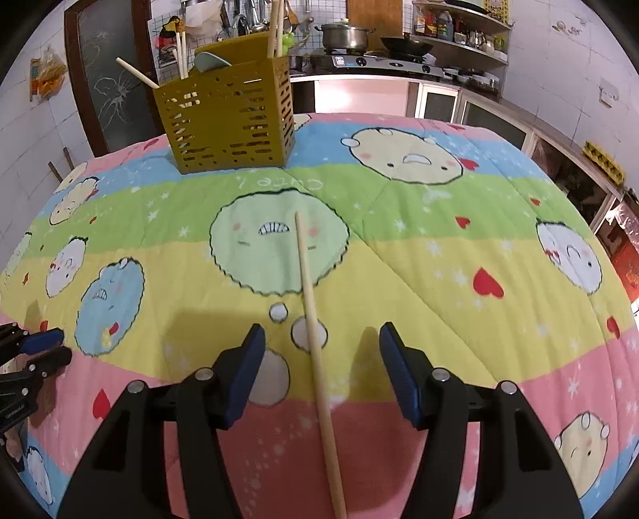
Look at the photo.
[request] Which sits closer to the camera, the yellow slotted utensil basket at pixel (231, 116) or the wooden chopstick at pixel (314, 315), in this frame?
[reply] The wooden chopstick
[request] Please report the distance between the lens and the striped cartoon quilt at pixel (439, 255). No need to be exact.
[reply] Around 7 inches
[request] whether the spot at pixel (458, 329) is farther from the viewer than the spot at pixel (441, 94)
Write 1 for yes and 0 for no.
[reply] 0
